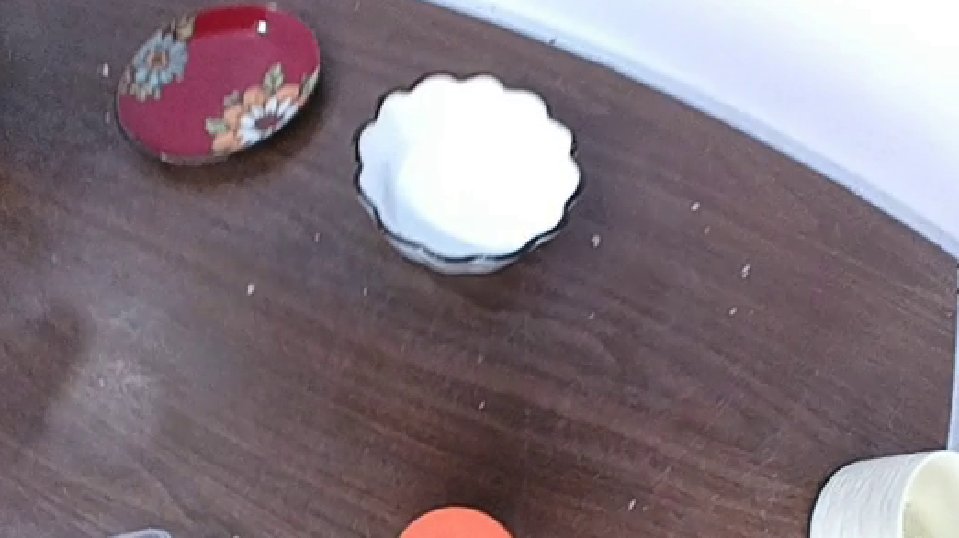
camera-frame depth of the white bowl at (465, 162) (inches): 15.9
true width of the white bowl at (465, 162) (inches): 5.3
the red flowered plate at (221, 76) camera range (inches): 15.9
